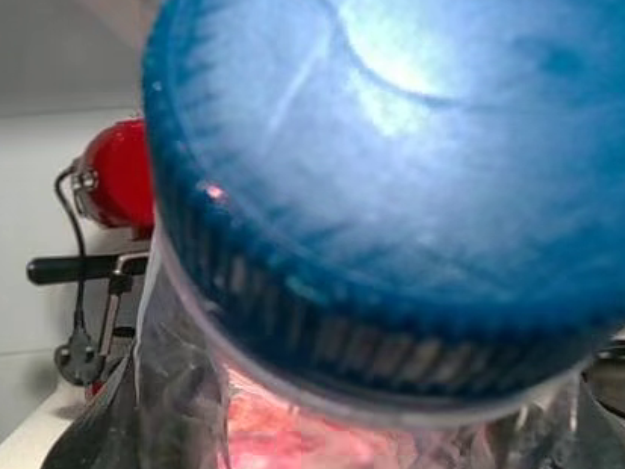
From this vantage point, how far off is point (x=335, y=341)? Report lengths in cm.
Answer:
~5.5 cm.
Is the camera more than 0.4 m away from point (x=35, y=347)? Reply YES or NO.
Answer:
YES.
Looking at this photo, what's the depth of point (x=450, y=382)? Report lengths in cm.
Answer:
~5.6 cm.
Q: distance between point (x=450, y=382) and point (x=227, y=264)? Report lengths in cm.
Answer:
~2.3 cm.
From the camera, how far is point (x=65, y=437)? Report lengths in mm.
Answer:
~66 mm.
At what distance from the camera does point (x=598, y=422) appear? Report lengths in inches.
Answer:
~2.7 in.
